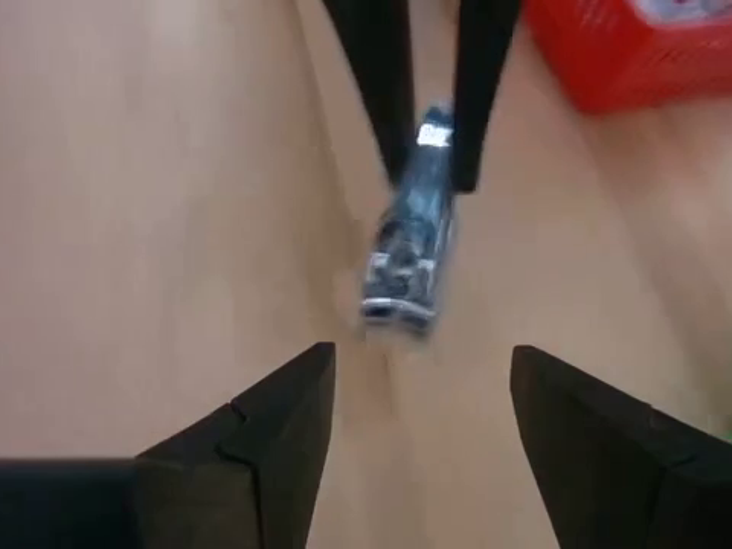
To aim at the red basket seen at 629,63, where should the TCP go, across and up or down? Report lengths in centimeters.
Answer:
You'd go 8.3 cm right and 6.6 cm up.
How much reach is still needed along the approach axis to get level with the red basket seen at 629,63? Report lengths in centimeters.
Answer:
The red basket seen at 629,63 is 11.3 cm ahead.
